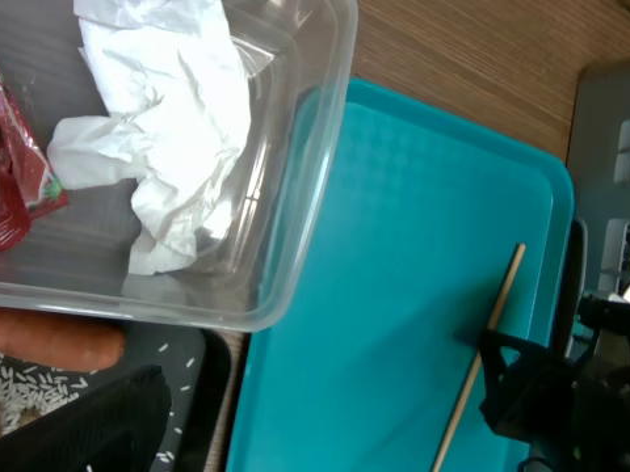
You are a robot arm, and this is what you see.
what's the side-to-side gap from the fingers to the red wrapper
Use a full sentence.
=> The side-to-side move that centers the gripper on the red wrapper is 186mm left.
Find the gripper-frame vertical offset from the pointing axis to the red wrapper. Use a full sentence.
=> For the arm to point straight at the red wrapper, its up/down shift in the gripper's own frame is 2mm up.
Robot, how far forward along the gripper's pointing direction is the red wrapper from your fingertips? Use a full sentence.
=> Along the gripper's pointing direction, the red wrapper lies ahead of the fingertips by 133mm.
